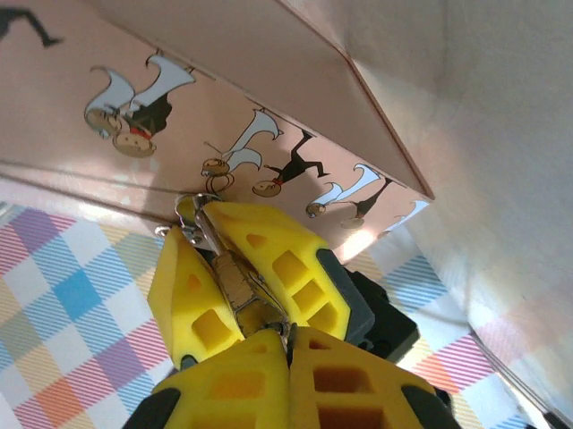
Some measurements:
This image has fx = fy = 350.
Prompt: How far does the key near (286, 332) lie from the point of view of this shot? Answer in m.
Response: 0.086 m

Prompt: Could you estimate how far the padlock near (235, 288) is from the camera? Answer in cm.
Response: 9.9 cm

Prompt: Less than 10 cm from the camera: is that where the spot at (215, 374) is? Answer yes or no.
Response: yes

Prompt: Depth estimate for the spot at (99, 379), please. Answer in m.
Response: 0.767 m

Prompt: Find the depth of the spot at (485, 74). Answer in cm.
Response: 14.4 cm

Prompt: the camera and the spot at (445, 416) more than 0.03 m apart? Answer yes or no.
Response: yes

